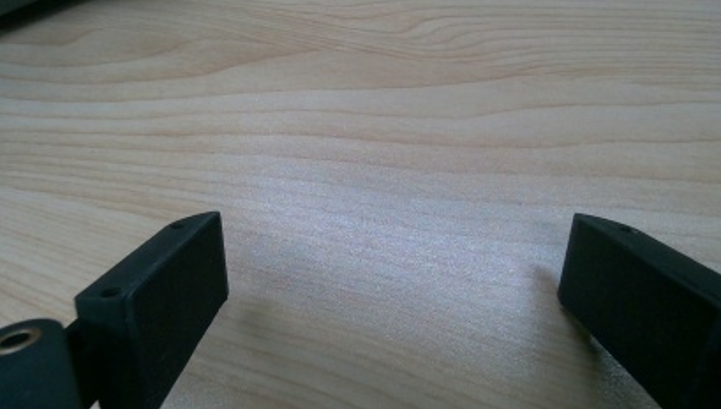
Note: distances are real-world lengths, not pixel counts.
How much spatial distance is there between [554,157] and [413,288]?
2.59 inches

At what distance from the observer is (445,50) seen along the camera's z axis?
0.157 m

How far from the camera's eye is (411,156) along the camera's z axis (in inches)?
5.17

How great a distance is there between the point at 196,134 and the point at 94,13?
0.110 m

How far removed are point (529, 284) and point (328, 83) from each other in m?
0.103

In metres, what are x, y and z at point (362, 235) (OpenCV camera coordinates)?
(0.001, 0.009, 0.118)

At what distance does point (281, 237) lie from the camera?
0.391 ft

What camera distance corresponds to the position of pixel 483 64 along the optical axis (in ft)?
0.495

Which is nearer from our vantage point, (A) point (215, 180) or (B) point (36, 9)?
(A) point (215, 180)

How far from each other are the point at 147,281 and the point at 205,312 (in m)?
0.021

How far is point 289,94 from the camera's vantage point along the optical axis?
150 mm

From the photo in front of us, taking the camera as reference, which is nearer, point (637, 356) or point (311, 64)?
point (637, 356)

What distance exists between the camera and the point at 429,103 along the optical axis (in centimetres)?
14.3

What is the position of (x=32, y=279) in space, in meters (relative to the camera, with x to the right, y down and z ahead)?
(-0.102, 0.023, 0.118)

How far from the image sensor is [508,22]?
16.3 centimetres

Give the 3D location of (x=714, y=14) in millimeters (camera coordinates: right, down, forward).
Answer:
(144, -77, 156)

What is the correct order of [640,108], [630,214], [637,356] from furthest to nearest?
1. [640,108]
2. [630,214]
3. [637,356]

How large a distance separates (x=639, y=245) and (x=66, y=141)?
0.185 m

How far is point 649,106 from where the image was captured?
13.5 centimetres

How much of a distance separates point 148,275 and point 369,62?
0.124 meters

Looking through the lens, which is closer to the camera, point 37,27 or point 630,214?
point 630,214

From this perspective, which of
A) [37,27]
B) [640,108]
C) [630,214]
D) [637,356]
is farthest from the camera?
[37,27]

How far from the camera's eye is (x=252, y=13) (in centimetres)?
17.9
